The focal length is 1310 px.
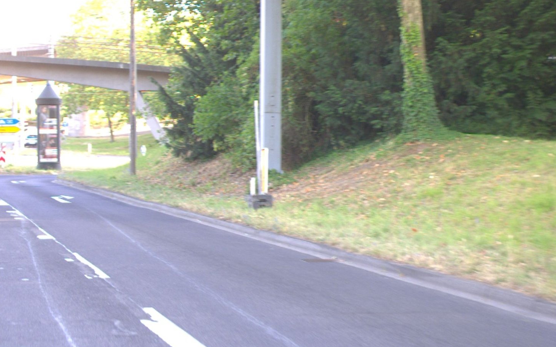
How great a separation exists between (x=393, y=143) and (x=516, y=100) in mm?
3098

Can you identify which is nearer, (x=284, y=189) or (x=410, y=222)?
(x=410, y=222)

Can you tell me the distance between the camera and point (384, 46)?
3237cm

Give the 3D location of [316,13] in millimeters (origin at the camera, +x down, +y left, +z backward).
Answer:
(-4114, -994, -33739)

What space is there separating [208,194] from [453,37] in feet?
24.5

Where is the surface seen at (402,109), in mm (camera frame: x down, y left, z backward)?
(-1509, -2949, -31024)

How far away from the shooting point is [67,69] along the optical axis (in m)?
70.8

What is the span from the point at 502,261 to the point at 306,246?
496cm

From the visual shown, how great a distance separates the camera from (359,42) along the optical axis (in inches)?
1328

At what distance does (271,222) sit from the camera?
886 inches

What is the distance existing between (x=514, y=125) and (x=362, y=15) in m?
4.42

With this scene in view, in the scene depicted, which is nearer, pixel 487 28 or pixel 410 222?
pixel 410 222

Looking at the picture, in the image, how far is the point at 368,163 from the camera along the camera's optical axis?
29.5 metres

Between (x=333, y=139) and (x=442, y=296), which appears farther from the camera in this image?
(x=333, y=139)

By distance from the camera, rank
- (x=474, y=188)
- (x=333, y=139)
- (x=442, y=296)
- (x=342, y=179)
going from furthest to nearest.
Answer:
1. (x=333, y=139)
2. (x=342, y=179)
3. (x=474, y=188)
4. (x=442, y=296)

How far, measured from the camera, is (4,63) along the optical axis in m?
70.9

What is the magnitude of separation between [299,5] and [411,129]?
630 centimetres

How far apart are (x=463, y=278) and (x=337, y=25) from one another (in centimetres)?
2024

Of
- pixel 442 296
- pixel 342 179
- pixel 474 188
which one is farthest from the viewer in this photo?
pixel 342 179

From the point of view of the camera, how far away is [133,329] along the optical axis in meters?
10.7

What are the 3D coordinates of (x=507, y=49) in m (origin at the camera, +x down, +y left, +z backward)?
(-2.86, -5.30, -30.23)

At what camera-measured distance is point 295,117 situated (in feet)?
109

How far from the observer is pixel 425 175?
25.7 metres
